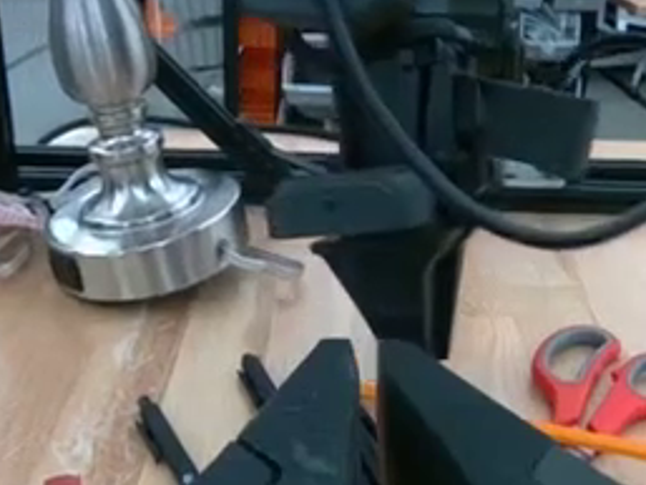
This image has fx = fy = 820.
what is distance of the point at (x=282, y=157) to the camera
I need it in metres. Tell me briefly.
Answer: 0.610 metres from the camera.
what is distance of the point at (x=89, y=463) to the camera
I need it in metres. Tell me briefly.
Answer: 0.348 metres from the camera.
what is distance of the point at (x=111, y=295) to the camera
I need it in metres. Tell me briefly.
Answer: 0.463 metres from the camera.
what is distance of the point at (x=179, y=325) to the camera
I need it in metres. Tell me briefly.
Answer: 0.454 metres from the camera.
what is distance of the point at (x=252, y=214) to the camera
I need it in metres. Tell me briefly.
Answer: 0.595 metres from the camera.
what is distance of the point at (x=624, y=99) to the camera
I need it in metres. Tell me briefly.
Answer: 3.559 metres from the camera.
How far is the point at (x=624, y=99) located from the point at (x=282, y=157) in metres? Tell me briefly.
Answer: ~3.279 metres
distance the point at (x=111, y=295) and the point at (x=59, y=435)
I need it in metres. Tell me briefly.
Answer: That's roughly 0.114 metres.
